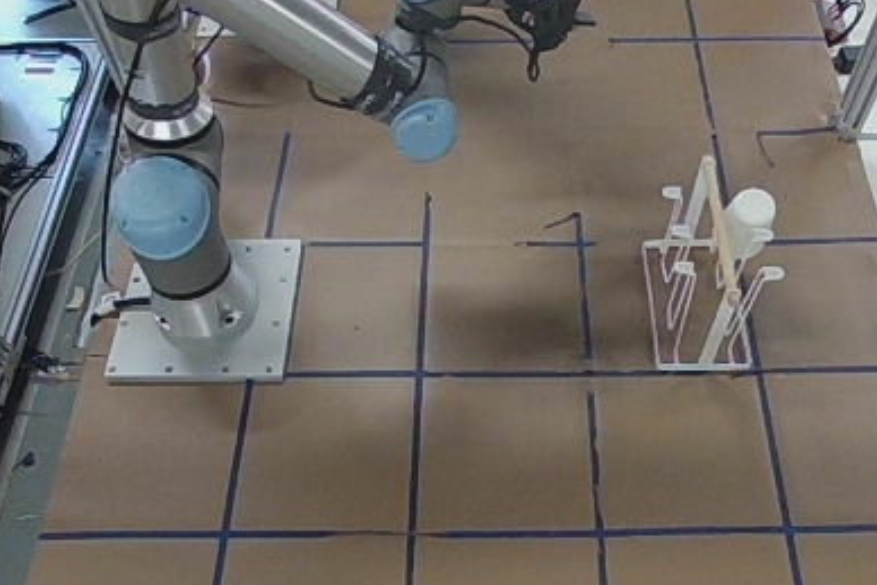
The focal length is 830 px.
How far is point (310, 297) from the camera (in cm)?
124.9
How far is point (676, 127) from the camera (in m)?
1.418
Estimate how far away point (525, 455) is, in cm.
111.5
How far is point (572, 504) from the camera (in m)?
1.080
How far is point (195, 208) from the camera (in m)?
1.031
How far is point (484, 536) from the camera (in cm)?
105.8
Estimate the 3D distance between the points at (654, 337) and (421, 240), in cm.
39.4
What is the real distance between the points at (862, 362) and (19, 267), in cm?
199.7
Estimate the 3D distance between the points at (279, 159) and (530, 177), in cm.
41.8
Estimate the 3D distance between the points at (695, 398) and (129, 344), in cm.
80.1
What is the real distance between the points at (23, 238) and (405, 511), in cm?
166.7
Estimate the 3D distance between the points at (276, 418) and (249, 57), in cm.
74.3
